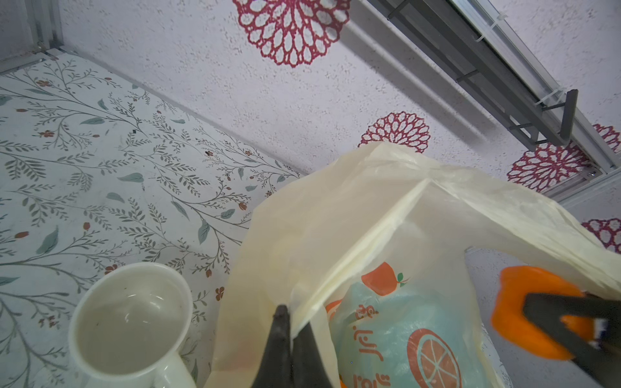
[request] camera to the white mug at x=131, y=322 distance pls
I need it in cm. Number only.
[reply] 23.3
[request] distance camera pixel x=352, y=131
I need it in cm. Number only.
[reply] 52.8
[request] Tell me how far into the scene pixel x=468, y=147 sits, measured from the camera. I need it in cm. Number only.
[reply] 52.5
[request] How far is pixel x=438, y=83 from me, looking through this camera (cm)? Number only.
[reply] 44.3
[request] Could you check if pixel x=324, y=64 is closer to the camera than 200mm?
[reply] No
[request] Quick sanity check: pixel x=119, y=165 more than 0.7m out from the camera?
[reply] No
